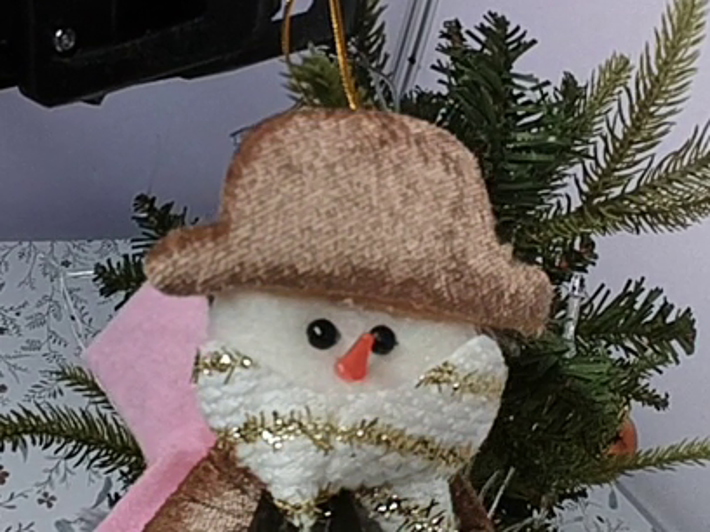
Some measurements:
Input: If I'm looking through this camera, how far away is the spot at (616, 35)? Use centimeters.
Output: About 58.3 cm.
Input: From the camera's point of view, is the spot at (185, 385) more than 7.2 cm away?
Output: yes
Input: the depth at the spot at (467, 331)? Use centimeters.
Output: Roughly 9.5 cm from the viewpoint.
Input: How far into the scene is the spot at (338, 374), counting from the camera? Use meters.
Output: Estimated at 0.089 m.
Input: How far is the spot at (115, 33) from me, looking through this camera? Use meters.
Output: Estimated at 0.146 m.
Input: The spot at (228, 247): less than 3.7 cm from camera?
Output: no
